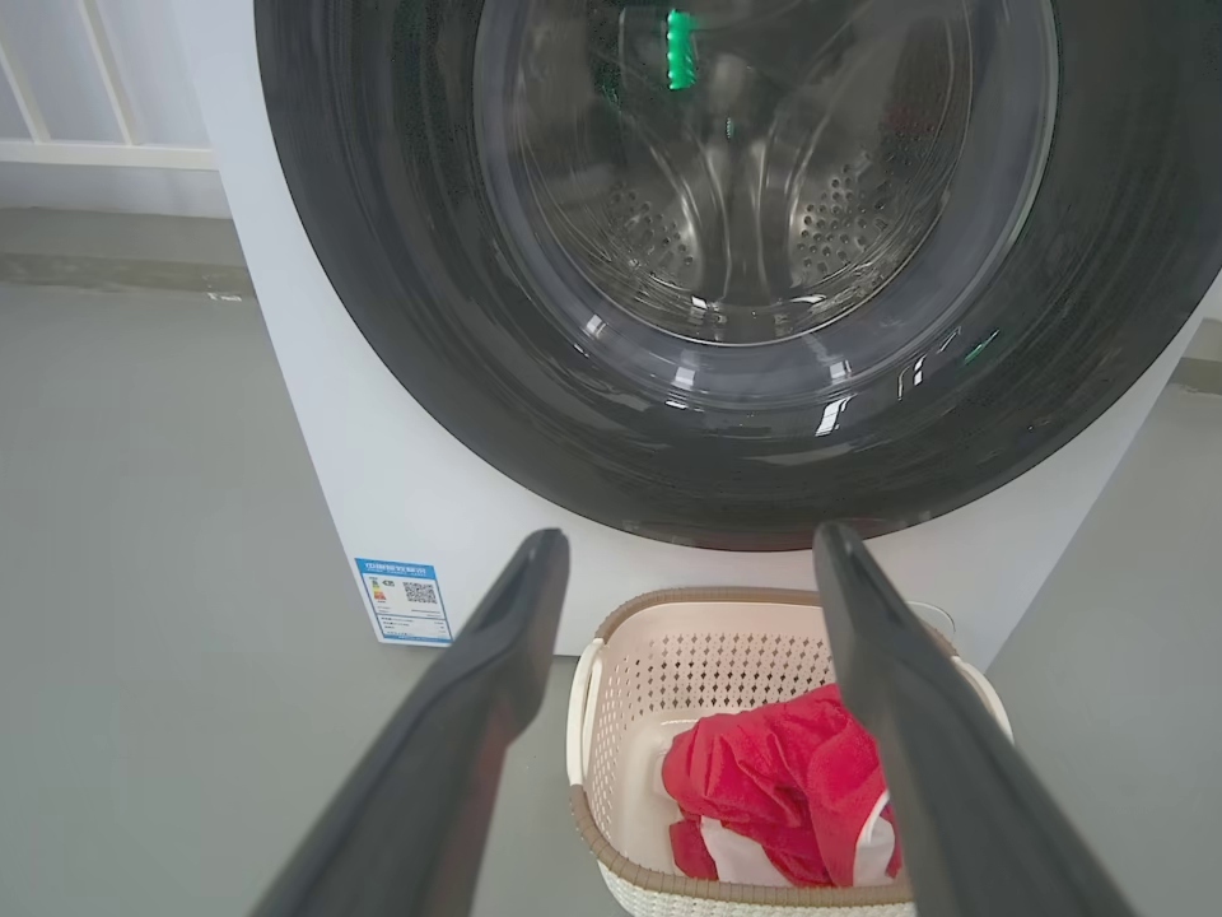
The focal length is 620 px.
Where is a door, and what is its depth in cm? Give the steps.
Pixel: (1148, 317)
Edge pixels: (326, 276), (1216, 276)
Size in pixels = 1216 - 326 = 890 px
Real size ~ 47.7 cm
Distance from the camera = focal length * real size / size in pixels = 620 * 47.7 / 890 = 33.2 cm
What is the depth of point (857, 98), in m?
0.352
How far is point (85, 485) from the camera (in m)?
0.659
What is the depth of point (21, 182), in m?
1.042
